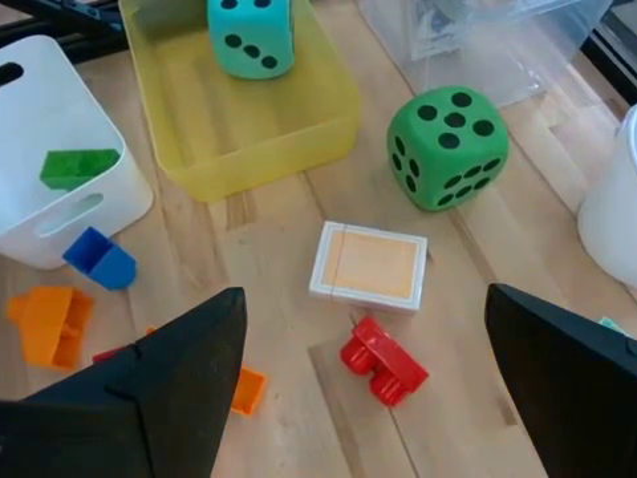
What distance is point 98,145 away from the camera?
0.455m

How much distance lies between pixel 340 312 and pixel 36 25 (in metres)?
0.490

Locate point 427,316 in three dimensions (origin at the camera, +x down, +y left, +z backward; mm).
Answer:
(65, -92, -360)

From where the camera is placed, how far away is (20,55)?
0.423 m

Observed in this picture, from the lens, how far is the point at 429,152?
0.338 meters

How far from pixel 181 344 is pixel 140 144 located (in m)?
0.435

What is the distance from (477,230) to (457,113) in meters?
0.108

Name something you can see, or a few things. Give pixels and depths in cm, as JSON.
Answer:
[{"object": "green block", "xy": [80, 165], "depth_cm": 39.6}, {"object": "orange block", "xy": [48, 323], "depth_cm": 34.7}, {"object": "pale orange card pack", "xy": [369, 263], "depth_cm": 36.3}, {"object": "green die", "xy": [449, 146], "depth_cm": 33.8}, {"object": "blue block", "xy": [98, 256], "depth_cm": 35.8}, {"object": "yellow tray", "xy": [244, 167], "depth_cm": 38.6}]

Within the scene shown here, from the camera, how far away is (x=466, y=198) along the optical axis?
396 mm

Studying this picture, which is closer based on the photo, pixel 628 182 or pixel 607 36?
pixel 628 182

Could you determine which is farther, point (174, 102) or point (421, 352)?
point (174, 102)

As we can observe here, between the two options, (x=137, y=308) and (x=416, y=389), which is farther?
(x=137, y=308)

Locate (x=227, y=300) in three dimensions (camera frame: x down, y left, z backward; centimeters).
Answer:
(1.4, 2.0, -9.6)

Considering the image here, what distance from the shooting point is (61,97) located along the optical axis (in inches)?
18.46

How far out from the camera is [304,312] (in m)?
0.369

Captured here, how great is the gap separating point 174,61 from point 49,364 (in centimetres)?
34.9

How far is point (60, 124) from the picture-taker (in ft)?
1.539

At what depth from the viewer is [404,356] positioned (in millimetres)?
318
